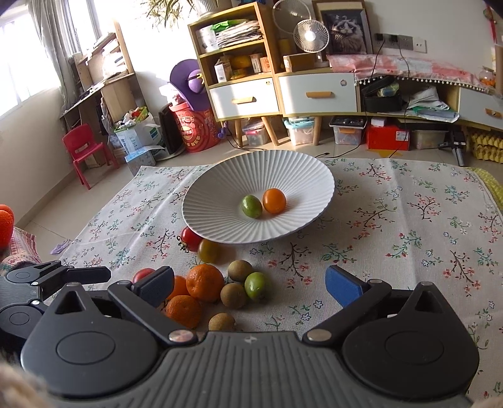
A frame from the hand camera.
The camera's distance to the fan near (310, 33) comes out to 84.1 cm.
The real width of the green fruit near (250, 204) is roughly 2.6 cm.
The distance between the lens and the green fruit near (250, 204) is 30.3 cm.
